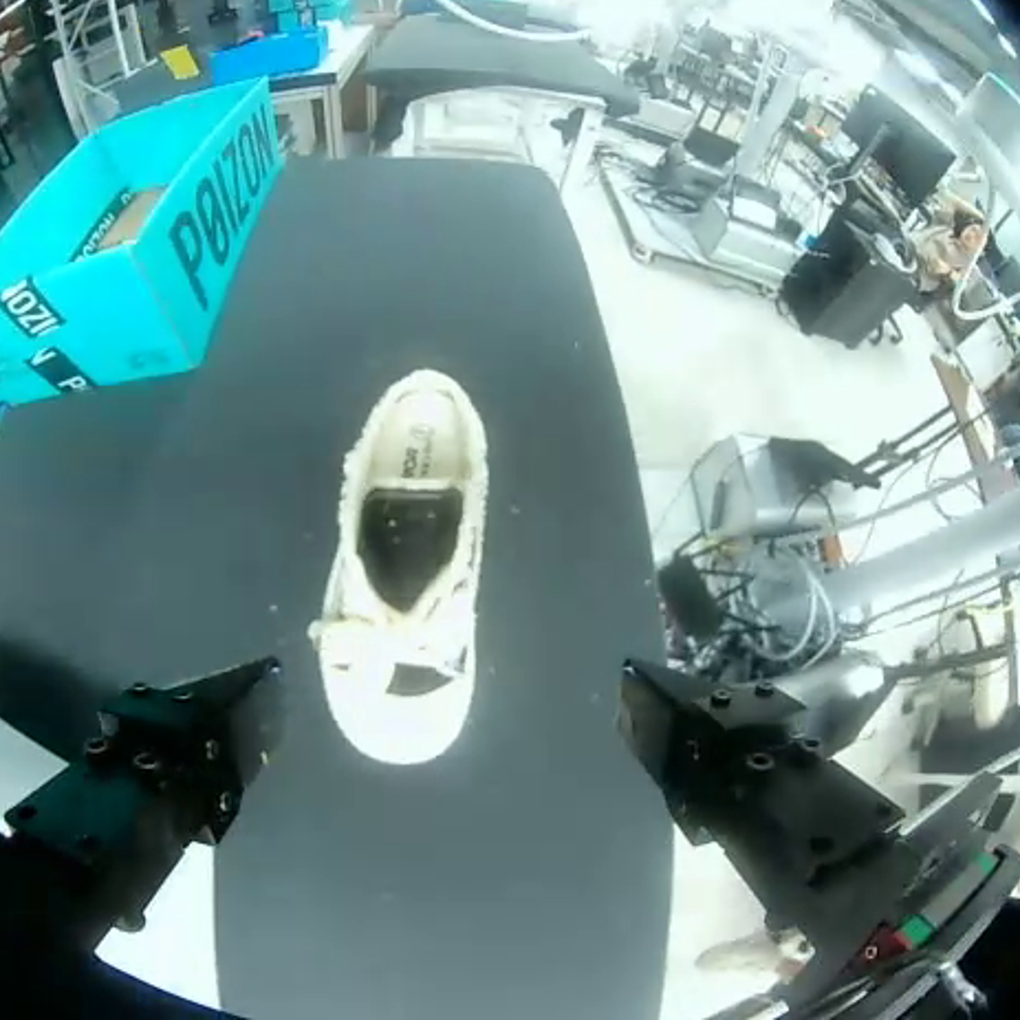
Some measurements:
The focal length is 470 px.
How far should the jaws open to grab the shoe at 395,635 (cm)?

7.6 cm wide.

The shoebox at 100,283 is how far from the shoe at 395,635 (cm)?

My estimate is 33.4 cm.

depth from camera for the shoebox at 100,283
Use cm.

24.7 cm.

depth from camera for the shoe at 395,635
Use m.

0.234 m.

